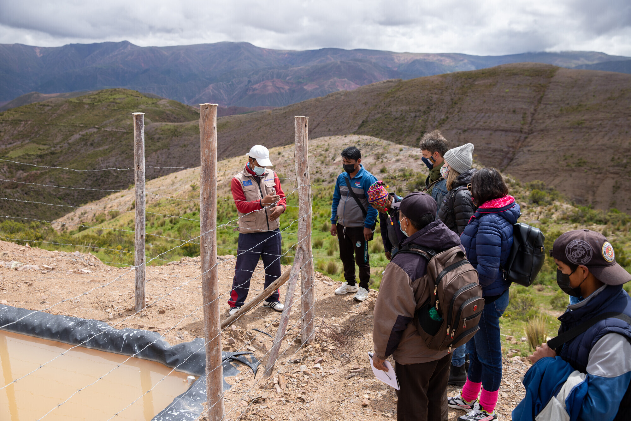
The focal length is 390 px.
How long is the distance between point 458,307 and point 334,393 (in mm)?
2096

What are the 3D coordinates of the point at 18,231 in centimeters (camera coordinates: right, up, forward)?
(-898, -64, 1177)

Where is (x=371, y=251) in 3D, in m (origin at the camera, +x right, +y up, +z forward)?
(1.36, -1.01, 9.49)

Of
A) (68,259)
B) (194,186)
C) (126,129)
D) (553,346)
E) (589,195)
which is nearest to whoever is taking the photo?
(553,346)

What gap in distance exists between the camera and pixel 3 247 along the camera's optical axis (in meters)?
7.55

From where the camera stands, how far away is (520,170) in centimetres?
3759

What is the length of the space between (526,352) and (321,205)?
11031 millimetres

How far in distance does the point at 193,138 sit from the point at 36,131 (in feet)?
109

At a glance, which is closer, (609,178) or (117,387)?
(117,387)

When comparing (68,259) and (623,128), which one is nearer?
(68,259)

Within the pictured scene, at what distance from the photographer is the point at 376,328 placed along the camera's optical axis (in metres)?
2.35

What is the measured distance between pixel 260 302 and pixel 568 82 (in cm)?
6317

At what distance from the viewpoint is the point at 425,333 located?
2289 millimetres

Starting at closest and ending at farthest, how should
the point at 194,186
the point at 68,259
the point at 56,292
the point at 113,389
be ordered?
the point at 113,389 → the point at 56,292 → the point at 68,259 → the point at 194,186

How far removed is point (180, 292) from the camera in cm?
597

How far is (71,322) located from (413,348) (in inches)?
170

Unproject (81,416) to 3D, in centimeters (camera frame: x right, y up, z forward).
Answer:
(-234, -206, 390)

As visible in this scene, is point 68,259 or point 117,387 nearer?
point 117,387

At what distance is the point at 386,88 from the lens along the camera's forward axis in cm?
6669

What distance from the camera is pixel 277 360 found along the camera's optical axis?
430cm

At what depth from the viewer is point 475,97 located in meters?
54.6

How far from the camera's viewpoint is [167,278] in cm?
664

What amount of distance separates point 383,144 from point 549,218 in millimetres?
12596
